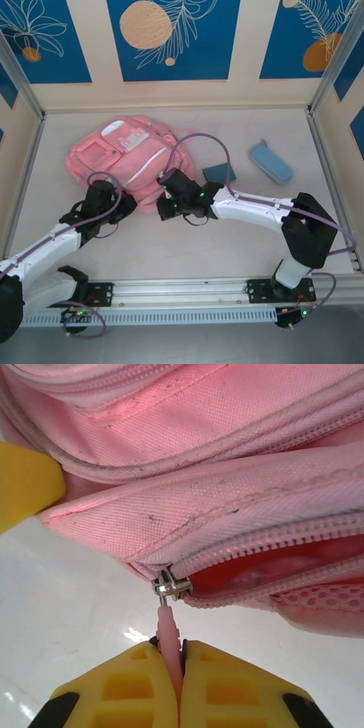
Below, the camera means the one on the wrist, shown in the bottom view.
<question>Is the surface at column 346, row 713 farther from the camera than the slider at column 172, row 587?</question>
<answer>yes</answer>
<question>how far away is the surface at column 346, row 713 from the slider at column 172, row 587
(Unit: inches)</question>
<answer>5.1 inches</answer>
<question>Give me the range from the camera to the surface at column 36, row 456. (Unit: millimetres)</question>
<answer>118 millimetres</answer>
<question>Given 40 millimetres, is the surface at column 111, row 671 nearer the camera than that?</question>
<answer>no</answer>
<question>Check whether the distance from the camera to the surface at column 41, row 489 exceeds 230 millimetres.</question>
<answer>no</answer>
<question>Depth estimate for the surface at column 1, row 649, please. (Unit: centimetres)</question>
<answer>25.4 centimetres</answer>
